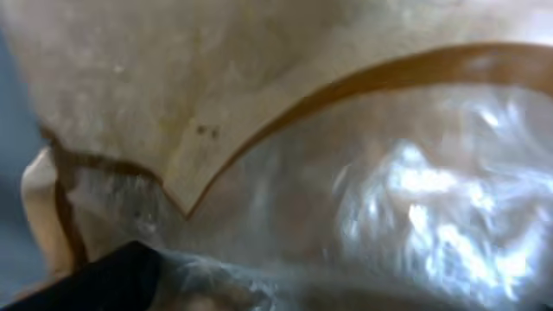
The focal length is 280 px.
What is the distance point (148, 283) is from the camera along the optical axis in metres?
0.091

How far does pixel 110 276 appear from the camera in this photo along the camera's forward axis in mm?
72

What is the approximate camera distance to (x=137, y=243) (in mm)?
87

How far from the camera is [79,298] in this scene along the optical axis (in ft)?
0.201

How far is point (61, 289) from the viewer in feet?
0.200

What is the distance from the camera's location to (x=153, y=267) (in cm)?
9.4

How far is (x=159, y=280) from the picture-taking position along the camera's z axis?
8.9 cm

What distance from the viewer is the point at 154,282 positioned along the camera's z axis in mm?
94

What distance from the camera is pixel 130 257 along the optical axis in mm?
81
